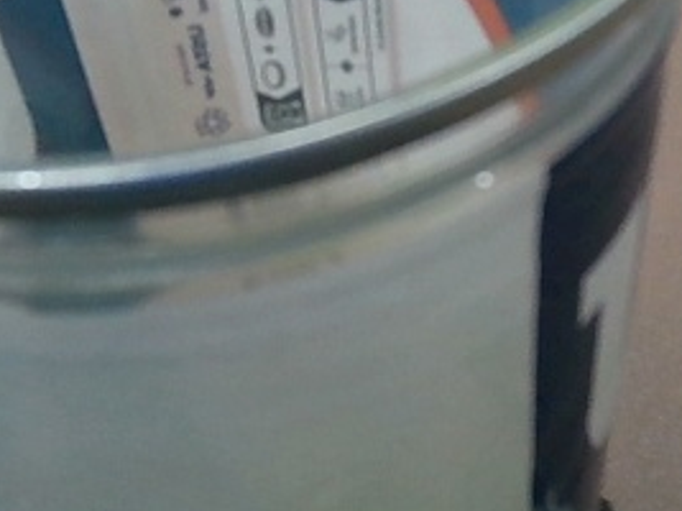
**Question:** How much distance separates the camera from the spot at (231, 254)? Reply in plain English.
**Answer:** Relative to the camera, the spot at (231, 254) sits at a depth of 6.4 centimeters.

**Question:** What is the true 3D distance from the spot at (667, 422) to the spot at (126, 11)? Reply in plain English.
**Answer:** The estimated distance from the spot at (126, 11) to the spot at (667, 422) is 19.9 centimeters.

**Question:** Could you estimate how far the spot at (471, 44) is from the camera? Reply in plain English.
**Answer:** Measured from the camera, the spot at (471, 44) is 14.2 centimeters away.

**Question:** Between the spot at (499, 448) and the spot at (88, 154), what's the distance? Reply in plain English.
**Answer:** Straight-line distance, the spot at (499, 448) to the spot at (88, 154): 8.6 centimeters.

